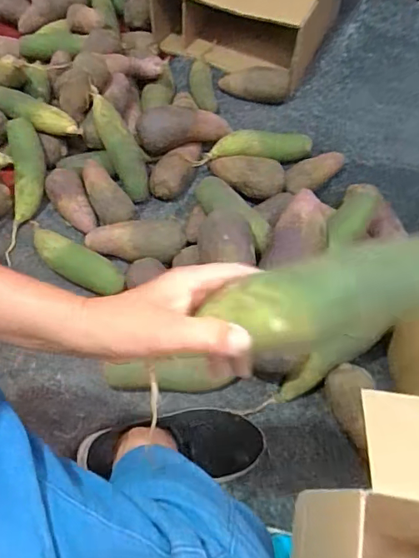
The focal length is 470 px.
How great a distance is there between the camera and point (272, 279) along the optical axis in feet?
1.00

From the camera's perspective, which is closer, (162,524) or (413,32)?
(162,524)

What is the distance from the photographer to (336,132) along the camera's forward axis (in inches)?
38.64

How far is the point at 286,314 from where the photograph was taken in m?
0.29

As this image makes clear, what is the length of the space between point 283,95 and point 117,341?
0.84m

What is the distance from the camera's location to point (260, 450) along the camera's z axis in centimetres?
66.2

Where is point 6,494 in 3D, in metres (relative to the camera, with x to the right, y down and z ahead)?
(-0.116, 0.122, 0.265)

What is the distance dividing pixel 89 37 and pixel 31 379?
704mm

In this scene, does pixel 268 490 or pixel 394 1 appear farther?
pixel 394 1

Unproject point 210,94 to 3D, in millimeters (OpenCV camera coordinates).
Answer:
(1, -418, 1038)

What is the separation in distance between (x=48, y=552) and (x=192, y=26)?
1.11 m

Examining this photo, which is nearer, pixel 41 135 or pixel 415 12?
pixel 41 135

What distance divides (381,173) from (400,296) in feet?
2.36

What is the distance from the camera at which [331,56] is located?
41.93 inches

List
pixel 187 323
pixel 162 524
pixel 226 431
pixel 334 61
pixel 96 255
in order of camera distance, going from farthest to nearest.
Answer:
pixel 334 61 > pixel 96 255 > pixel 226 431 > pixel 187 323 > pixel 162 524

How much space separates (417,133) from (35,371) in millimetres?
864

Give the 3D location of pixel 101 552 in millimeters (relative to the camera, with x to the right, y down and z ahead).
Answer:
(-54, 133, 233)

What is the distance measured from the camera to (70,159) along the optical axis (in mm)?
853

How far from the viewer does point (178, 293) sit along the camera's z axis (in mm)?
319

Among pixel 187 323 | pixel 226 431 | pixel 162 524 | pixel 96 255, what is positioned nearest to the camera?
pixel 162 524

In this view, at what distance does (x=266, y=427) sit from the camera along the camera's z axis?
2.264ft

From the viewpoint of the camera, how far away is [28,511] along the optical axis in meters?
0.25

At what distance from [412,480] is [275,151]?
26.68 inches
